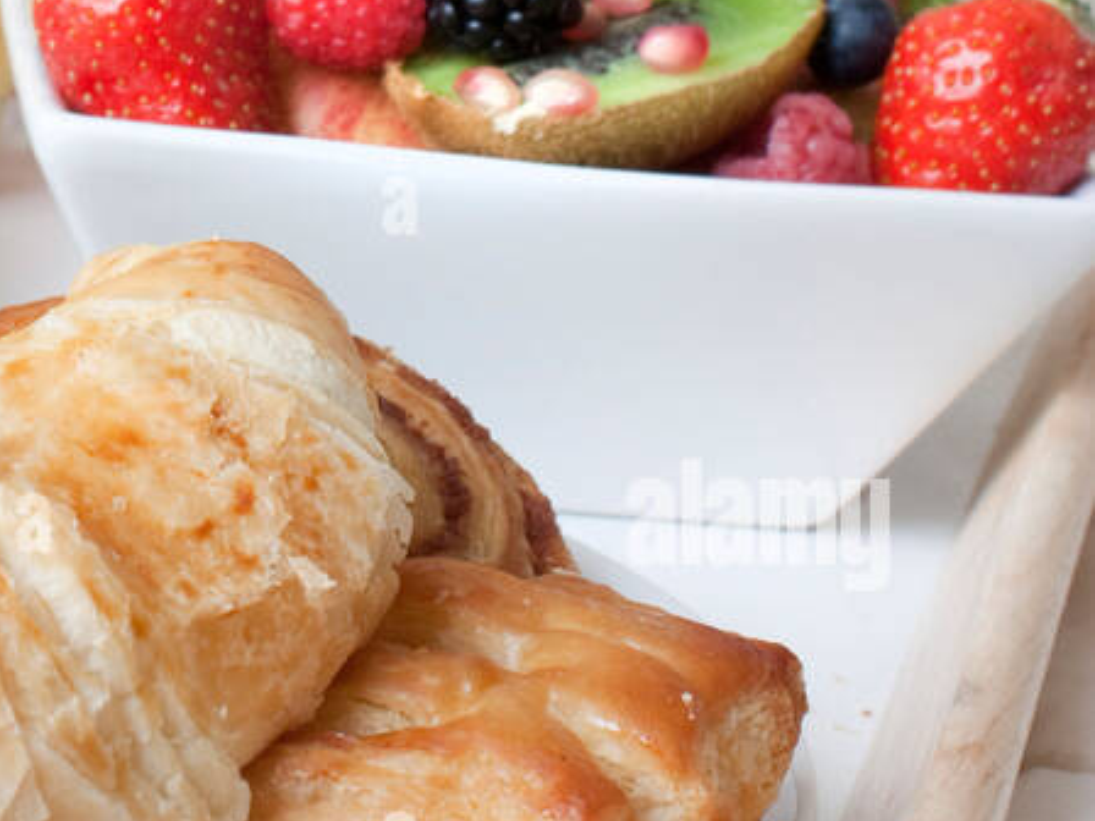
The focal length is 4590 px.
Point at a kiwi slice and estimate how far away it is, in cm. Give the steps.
Position in the image: (631, 89)
Edges: (421, 135), (822, 23)
Size in the image = sqrt((822 - 421)^2 + (135 - 23)^2) = 416 px
Actual size: about 5.1 cm
Distance from the camera = focal length * actual size / size in the image = 4590 * 5.1 / 416 = 56.3 cm
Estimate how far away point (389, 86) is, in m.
0.563
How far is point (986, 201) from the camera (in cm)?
53.7
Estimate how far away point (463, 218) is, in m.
0.544
